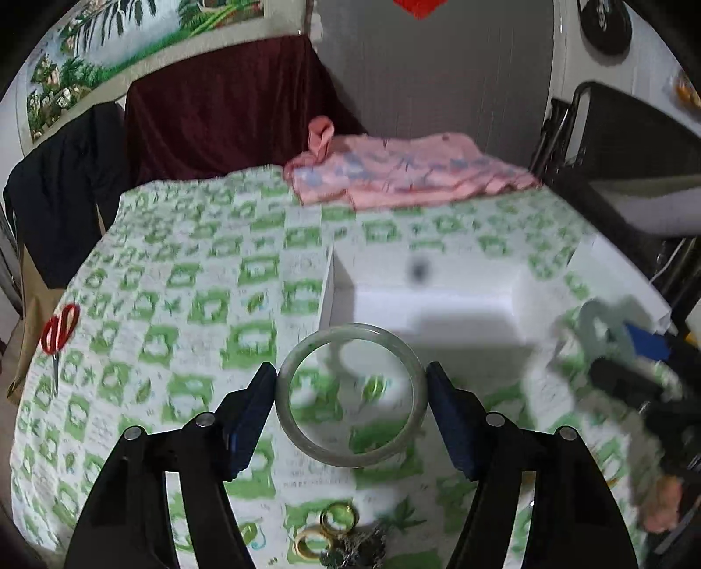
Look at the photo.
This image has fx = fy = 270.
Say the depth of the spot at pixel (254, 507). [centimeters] I'd say 12 centimeters.
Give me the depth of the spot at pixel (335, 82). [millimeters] Maybe 537 millimeters.
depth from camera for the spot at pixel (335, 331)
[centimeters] That's 13 centimeters.
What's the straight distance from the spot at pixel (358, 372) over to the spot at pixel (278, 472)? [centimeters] Straight line: 9 centimeters.
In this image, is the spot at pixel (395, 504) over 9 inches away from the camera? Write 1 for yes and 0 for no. 0
